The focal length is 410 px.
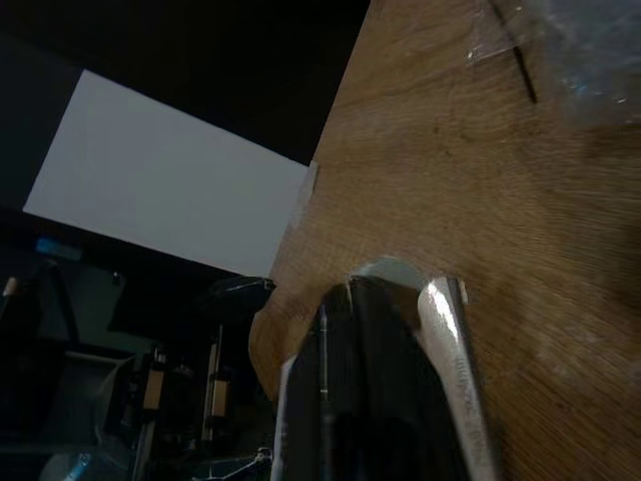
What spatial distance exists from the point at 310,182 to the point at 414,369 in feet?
0.99

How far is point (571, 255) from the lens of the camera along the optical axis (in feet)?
0.40

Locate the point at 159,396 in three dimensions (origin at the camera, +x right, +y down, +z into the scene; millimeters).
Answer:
(-79, 81, 201)

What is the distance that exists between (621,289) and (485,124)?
91 millimetres

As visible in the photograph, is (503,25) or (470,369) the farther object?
(503,25)

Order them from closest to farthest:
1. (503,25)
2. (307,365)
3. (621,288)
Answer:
(307,365) < (621,288) < (503,25)

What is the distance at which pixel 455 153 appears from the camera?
187 millimetres

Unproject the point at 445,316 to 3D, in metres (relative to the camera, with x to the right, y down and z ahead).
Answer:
(0.032, 0.020, 0.101)

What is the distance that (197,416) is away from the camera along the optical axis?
0.20m

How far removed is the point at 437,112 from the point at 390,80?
0.08 metres

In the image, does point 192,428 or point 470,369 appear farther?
point 192,428

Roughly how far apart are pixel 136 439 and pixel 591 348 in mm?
195

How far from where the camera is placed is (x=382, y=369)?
7.0 centimetres

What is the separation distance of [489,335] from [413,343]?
0.08 meters

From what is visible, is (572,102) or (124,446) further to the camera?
(124,446)

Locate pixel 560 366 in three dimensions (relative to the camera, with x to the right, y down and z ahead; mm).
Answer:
(71, 39, 118)

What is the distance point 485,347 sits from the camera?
0.14 meters

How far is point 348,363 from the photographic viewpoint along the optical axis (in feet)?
0.24

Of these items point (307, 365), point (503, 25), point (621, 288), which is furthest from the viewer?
point (503, 25)

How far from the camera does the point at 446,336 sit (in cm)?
9.7

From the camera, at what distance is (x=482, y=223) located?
0.16 metres

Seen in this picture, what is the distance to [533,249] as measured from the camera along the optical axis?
134mm
